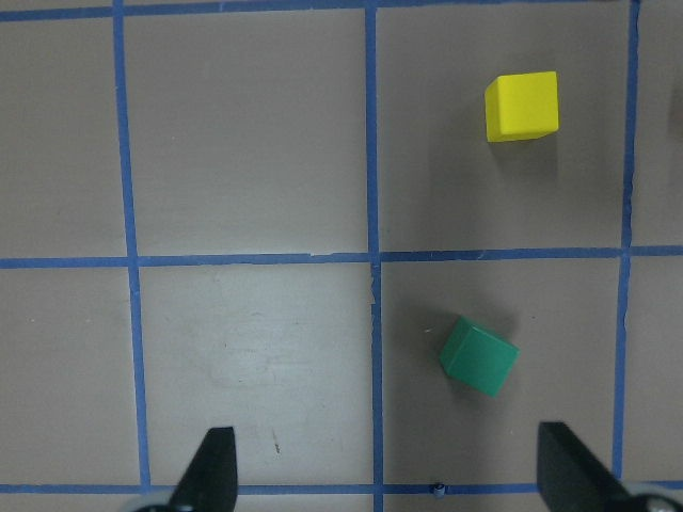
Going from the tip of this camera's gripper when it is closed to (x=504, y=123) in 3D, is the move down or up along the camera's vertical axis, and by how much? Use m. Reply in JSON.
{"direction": "up", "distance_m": 0.171}

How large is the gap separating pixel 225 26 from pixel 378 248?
0.825ft

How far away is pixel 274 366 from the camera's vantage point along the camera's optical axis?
0.490m

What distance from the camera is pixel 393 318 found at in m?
0.482

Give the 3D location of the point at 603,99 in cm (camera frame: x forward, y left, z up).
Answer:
(45.9, -24.1, 14.7)

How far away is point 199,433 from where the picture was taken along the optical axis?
49.8cm

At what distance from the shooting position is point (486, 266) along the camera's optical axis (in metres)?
0.476

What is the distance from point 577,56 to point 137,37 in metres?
0.410

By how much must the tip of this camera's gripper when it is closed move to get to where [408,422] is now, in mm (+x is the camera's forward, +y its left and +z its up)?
(332, -51, -107)

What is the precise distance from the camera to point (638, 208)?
1.535 feet

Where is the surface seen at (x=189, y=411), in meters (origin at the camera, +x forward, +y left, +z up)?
(0.496, 0.155, -0.154)

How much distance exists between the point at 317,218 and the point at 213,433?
346mm

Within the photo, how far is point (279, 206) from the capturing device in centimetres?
47.5

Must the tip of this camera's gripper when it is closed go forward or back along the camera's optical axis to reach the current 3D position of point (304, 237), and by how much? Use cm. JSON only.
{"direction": "forward", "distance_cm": 31.7}

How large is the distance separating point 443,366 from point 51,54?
18.45 inches

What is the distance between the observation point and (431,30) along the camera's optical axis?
45.6 centimetres

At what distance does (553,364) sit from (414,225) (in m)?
0.192

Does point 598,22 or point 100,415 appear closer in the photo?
point 598,22

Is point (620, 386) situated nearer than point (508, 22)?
No

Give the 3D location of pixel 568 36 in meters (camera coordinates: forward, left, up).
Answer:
(0.454, -0.206, 0.204)

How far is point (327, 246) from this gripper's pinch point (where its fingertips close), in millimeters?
326

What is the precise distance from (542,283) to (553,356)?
2.90 inches

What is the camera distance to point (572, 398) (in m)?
0.486

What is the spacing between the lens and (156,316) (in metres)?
0.488
